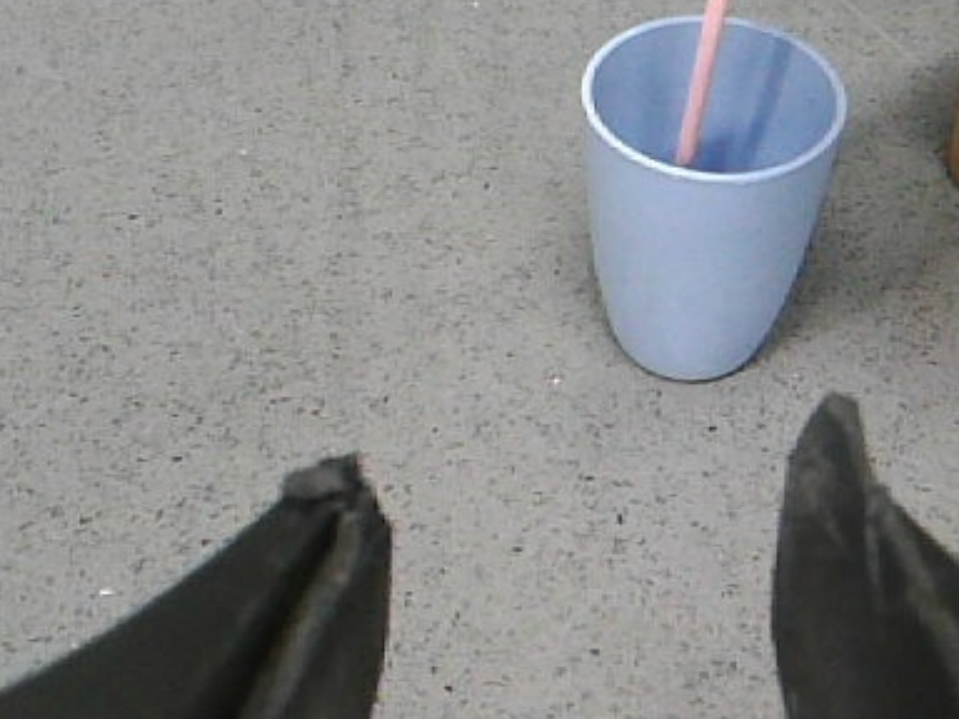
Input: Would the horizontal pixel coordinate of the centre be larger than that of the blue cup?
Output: no
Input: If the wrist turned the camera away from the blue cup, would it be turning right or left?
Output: left
